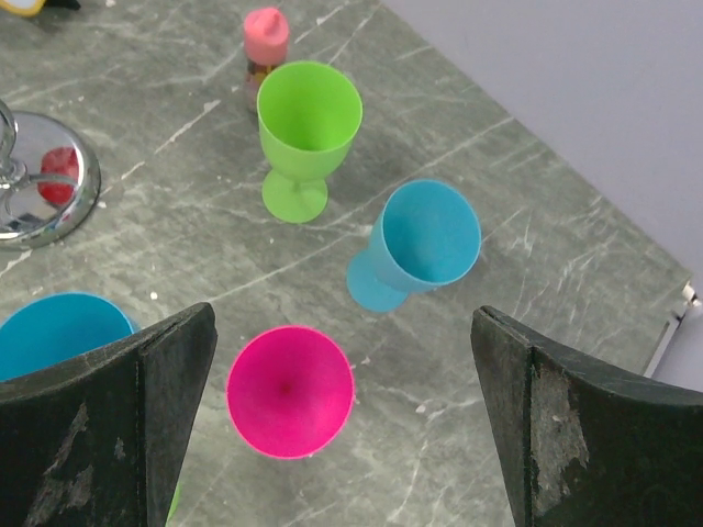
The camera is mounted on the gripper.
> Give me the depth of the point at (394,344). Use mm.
Its depth is about 471 mm.
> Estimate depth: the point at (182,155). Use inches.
It's about 18.8 in away.
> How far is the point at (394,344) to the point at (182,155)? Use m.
I'd say 0.314 m.
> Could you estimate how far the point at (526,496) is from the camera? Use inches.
Roughly 4.1 in.
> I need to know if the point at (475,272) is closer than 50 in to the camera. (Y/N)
Y
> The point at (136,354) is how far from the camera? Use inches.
About 3.8 in.
